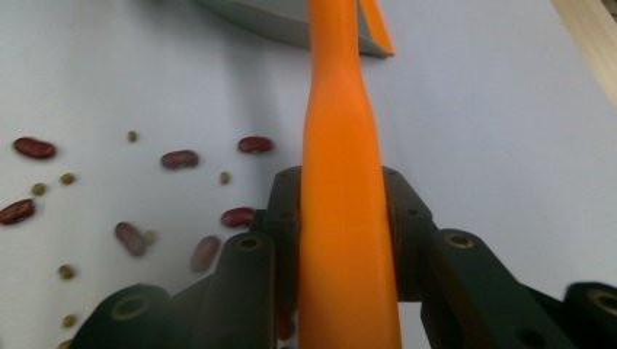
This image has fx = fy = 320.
The spot at (549, 245) lies at roughly 15.8 cm from the camera.
Along the camera's viewing axis, the spot at (347, 245) is 7.4 cm out.
Depth comparison of the spot at (590, 98) and the spot at (32, 19): the farther is the spot at (590, 98).
When the spot at (508, 44) and the spot at (179, 28) are compared by camera distance, the farther is the spot at (508, 44).
The spot at (571, 195) appears at a camera distance of 17.4 cm.
The spot at (32, 19) lies at a distance from the spot at (508, 44) of about 29.0 cm.
